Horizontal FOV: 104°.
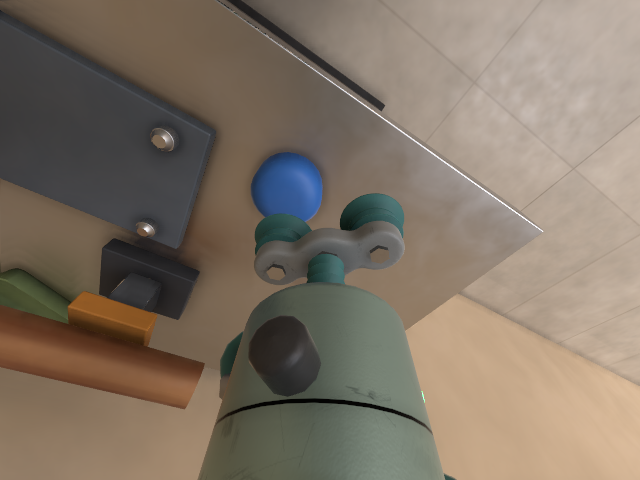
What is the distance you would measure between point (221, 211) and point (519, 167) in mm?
1251

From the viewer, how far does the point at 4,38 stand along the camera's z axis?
16.8 cm

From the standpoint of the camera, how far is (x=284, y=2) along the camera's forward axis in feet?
2.507

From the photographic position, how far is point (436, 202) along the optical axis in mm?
247

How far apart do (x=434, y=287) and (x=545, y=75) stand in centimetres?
103.2

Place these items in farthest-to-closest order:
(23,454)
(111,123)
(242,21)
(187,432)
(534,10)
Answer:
(534,10)
(187,432)
(23,454)
(111,123)
(242,21)

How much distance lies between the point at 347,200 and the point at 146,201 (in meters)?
0.194

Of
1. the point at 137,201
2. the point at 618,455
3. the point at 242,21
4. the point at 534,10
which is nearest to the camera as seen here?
the point at 242,21

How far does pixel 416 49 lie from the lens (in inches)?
32.34

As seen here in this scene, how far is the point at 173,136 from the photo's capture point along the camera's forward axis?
0.196 meters

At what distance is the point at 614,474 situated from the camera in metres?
1.033

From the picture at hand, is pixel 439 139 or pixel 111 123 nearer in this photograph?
pixel 111 123

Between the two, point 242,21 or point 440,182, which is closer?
point 242,21

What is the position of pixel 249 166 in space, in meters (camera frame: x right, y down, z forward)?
(-0.065, -0.068, 0.231)

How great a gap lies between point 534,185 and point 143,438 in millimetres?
1512

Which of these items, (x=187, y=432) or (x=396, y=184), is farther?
(x=187, y=432)

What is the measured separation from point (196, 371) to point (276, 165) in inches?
8.76

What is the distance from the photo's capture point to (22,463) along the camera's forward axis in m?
0.340

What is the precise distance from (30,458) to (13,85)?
48.1 centimetres

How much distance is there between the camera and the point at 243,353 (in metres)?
0.062

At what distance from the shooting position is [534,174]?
3.470 feet

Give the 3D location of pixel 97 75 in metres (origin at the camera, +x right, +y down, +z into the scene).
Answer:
(-0.160, -0.118, 0.179)

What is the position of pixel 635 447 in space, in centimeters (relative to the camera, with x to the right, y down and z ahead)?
(164.2, 108.0, 129.7)
